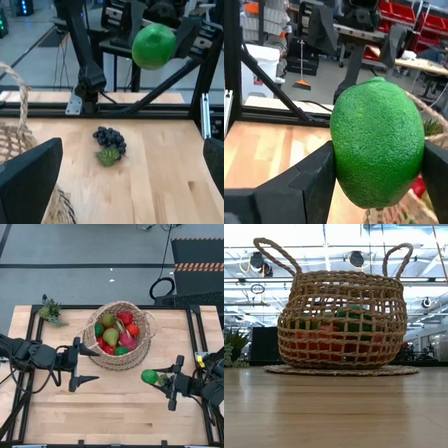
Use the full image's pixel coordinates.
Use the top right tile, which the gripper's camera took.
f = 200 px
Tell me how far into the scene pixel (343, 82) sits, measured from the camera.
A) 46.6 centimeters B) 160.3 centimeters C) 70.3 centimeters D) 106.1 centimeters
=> C
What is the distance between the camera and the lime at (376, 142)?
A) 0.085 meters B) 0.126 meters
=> A
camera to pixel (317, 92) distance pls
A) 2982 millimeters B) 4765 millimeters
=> A
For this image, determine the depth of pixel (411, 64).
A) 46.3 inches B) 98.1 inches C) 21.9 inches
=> B
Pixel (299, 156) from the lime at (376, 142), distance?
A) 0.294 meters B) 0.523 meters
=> B
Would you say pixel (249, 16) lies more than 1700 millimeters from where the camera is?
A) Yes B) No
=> A
